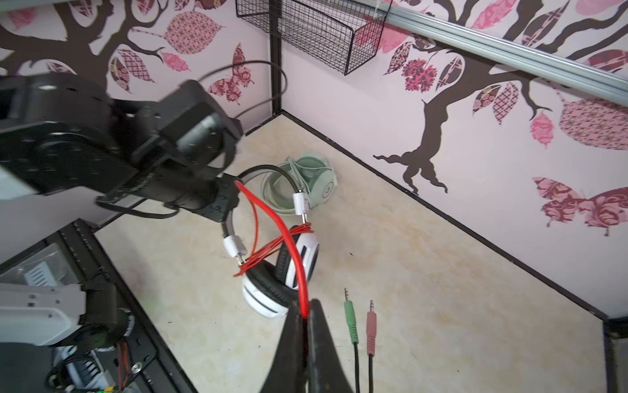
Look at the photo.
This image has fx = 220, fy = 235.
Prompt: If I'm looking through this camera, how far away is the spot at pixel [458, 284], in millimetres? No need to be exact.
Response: roughly 569 mm

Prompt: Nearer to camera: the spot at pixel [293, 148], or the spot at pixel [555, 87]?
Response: the spot at pixel [555, 87]

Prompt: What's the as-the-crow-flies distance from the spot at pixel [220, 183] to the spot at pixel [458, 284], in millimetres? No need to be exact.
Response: roughly 624 mm

